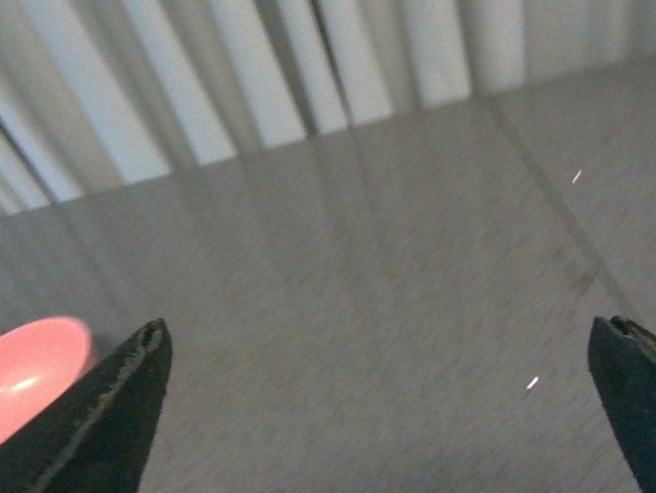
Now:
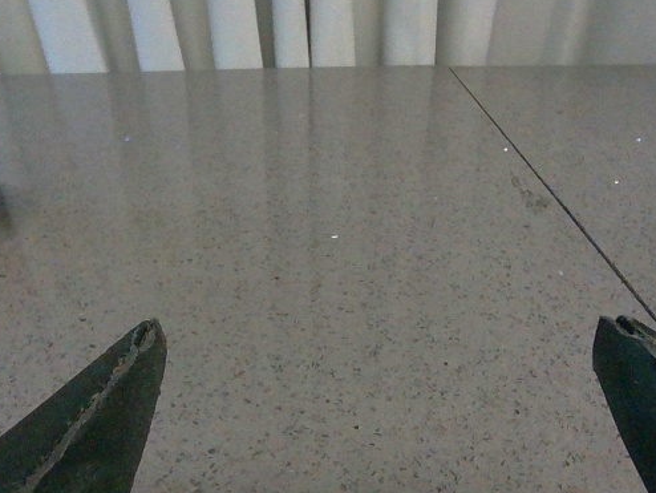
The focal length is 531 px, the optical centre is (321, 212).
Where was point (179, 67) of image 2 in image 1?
[231, 153]
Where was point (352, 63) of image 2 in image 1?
[389, 113]
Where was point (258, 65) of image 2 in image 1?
[301, 135]
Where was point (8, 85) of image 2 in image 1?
[94, 207]
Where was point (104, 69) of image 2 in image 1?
[167, 170]
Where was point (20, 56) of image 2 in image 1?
[97, 171]
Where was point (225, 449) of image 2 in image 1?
out of view
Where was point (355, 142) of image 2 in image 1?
[400, 226]
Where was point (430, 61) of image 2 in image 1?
[467, 92]
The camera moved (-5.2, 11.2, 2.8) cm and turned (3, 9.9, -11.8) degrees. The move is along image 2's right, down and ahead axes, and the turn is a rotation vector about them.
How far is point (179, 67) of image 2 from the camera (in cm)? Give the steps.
In image 1: (231, 153)
Lens distortion: small
Corrected for the turn = (231, 153) rotated by (-3, -9.9, 11.8) degrees = (146, 151)
Parallax in y = 151 − 67 = 84 px
Pixels from centre = 151 − 212 = -61 px
Depth = (focal length × move down − pixels from centre × move ahead) / parallax = (531 × 11.2 − (-61) × 2.8) / 84 = (5947.2 − (-170.8)) / 84 = 6118 / 84 = 72.8 cm
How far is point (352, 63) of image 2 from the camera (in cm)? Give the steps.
In image 1: (389, 113)
Lens distortion: small
Corrected for the turn = (389, 113) rotated by (-3, -9.9, 11.8) degrees = (313, 149)
Parallax in y = 149 − 63 = 86 px
Pixels from centre = 149 − 212 = -63 px
Depth = (focal length × move down − pixels from centre × move ahead) / parallax = (531 × 11.2 − (-63) × 2.8) / 86 = (5947.2 − (-176.4)) / 86 = 6123.6 / 86 = 71.2 cm
